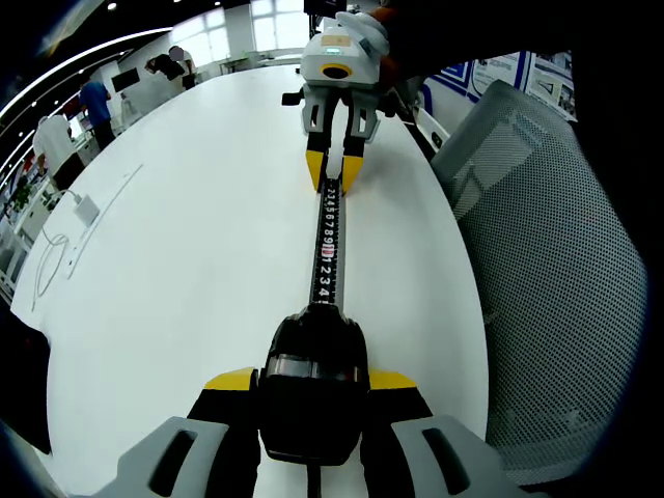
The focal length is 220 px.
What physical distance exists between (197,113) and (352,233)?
0.677 m

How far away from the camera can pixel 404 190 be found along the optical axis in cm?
25.9

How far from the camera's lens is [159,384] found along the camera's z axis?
0.439 ft

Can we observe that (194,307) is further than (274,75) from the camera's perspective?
No

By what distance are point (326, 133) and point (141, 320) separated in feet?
0.922

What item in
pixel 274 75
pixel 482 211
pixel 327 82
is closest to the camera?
pixel 327 82

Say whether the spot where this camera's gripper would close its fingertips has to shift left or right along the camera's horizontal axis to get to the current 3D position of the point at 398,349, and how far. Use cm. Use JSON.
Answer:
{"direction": "right", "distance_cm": 5.8}

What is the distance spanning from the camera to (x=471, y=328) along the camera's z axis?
0.163m

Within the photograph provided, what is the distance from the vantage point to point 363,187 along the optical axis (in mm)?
259

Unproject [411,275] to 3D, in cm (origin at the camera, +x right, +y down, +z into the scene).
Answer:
(8.4, 1.2, 19.3)

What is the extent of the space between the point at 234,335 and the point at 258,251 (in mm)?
83

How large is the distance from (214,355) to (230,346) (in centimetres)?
1.7

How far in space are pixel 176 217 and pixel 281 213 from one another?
5.66 inches

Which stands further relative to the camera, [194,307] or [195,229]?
[195,229]

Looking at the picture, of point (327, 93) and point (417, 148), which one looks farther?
point (417, 148)

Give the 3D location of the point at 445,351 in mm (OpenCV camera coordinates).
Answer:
(105, 75, 154)

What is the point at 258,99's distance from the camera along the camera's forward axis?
20.25 inches

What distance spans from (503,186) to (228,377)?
0.325 m

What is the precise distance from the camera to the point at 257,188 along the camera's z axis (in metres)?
0.260

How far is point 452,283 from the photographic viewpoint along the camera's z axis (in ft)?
0.617

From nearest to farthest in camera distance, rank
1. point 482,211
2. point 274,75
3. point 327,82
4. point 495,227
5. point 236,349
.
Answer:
point 236,349
point 327,82
point 495,227
point 482,211
point 274,75

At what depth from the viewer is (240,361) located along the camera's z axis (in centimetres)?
15.3

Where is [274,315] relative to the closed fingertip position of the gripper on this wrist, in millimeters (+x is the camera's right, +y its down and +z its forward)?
(-41, -15, 58)

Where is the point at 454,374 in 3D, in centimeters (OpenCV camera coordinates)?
(11.2, 9.3, 14.3)

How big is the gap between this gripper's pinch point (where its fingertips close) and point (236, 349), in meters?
0.083

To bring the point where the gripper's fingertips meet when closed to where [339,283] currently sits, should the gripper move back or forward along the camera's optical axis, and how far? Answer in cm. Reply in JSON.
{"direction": "forward", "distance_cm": 7.1}

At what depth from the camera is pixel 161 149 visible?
1.221 feet
